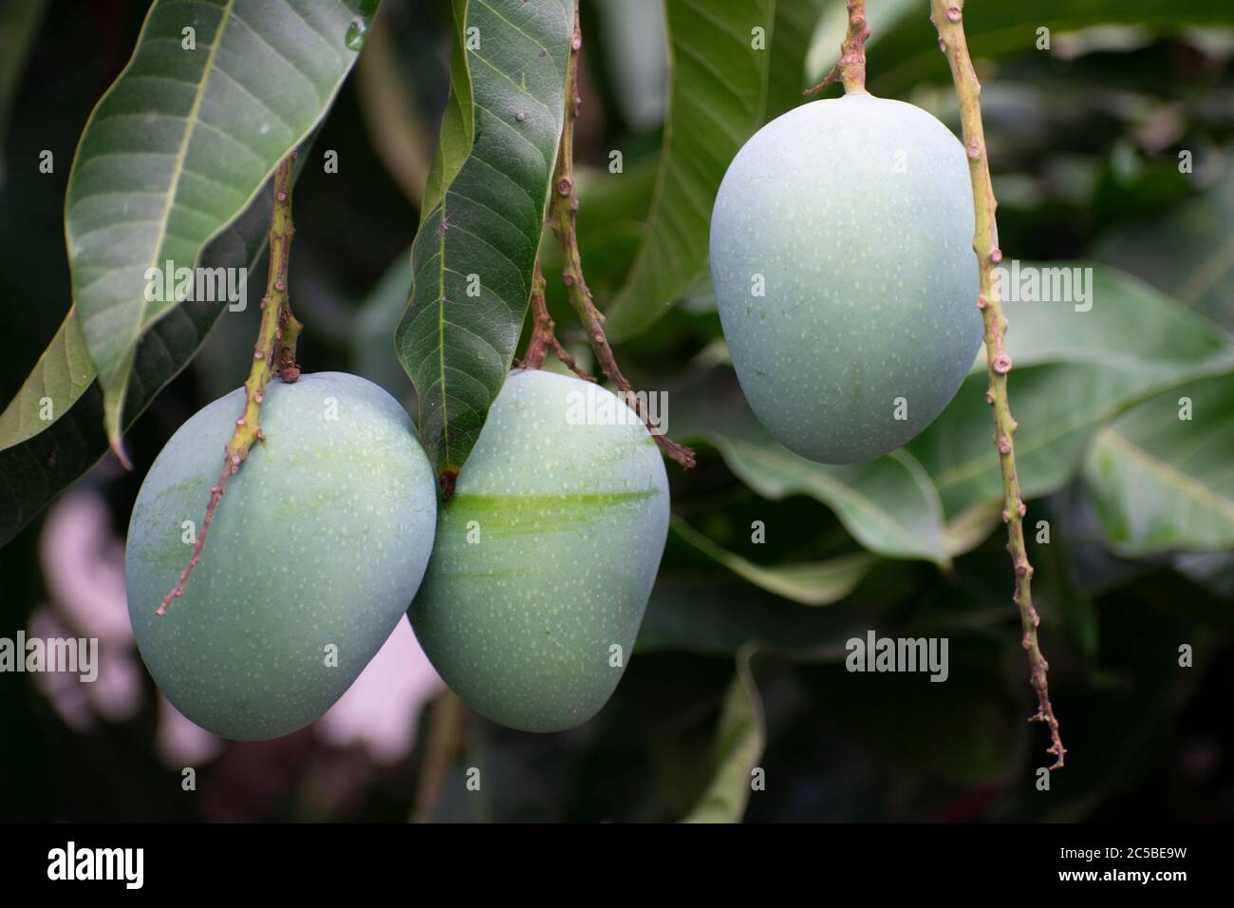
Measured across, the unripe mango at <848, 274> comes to 0.067 meters.
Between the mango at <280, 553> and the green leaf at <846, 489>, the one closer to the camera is the mango.
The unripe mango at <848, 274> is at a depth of 0.473 meters.
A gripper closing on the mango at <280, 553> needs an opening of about 0.076 meters.
